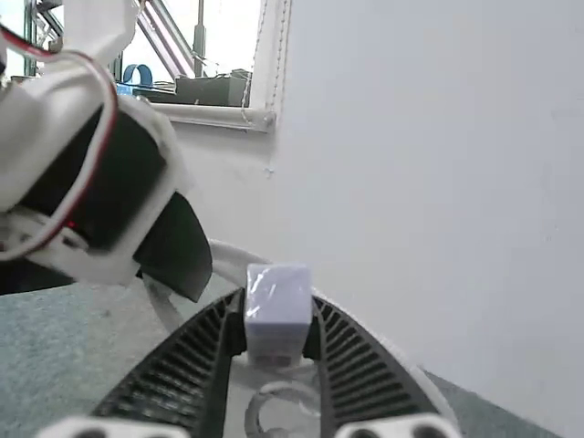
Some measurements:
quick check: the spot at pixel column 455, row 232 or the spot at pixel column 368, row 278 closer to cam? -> The spot at pixel column 455, row 232.
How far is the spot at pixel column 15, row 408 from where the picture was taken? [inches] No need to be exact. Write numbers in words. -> Thirteen inches.
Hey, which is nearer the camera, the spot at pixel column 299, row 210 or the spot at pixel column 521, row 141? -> The spot at pixel column 521, row 141.
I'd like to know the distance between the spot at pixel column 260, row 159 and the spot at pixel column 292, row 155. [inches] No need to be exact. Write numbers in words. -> Three inches.
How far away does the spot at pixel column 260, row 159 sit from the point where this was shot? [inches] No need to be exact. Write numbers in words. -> Twenty-six inches.
